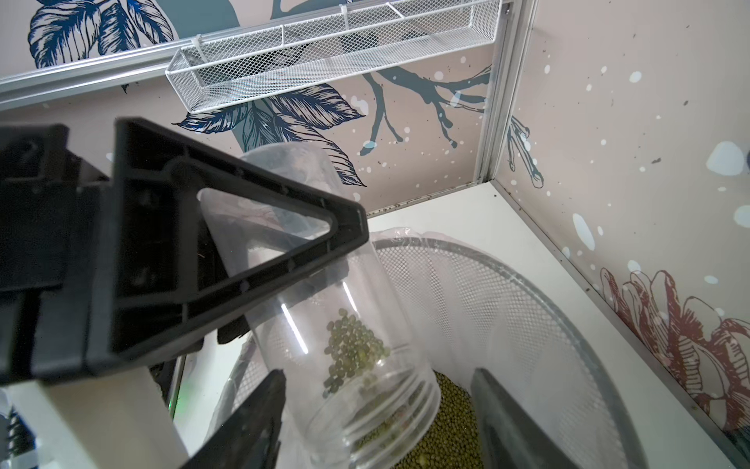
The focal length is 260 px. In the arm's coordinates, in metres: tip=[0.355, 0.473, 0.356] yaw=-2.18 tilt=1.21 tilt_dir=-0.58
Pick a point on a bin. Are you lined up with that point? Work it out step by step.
Bin: pixel (523, 292)
Spot straight below the gripper: (378, 383)
Gap right in the picture ≈ 0.101 m
Gap up in the picture ≈ 0.074 m
Picture right, in the arm's axes = (cos(yaw), sin(yaw)) = (cos(-2.18), sin(-2.18)) = (-0.572, -0.820)
Picture up, in the arm's axes = (-sin(yaw), cos(yaw)) = (0.820, -0.572)
Move = gap right * picture right + gap up * picture up = 0.101 * (-0.572, -0.820) + 0.074 * (0.820, -0.572) = (0.003, -0.125) m
Target = tip + move = (0.355, 0.473) + (0.003, -0.125) = (0.358, 0.348) m
Length of the move = sqrt(0.003^2 + (-0.125)^2) = 0.125 m
Lined up (within 0.02 m)? 0.125 >= 0.02, so no
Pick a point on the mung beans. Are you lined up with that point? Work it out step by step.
Mung beans: pixel (355, 349)
Spot straight below the gripper: (378, 383)
Gap right in the picture ≈ -0.008 m
Gap up in the picture ≈ 0.010 m
Picture right, in the arm's axes = (cos(yaw), sin(yaw)) = (cos(-2.18), sin(-2.18)) = (-0.572, -0.820)
Picture up, in the arm's axes = (-sin(yaw), cos(yaw)) = (0.820, -0.572)
Move = gap right * picture right + gap up * picture up = -0.008 * (-0.572, -0.820) + 0.010 * (0.820, -0.572) = (0.013, 0.001) m
Target = tip + move = (0.355, 0.473) + (0.013, 0.001) = (0.368, 0.474) m
Length of the move = sqrt(0.013^2 + 0.001^2) = 0.013 m
Lined up (within 0.02 m)? 0.013 < 0.02, so yes
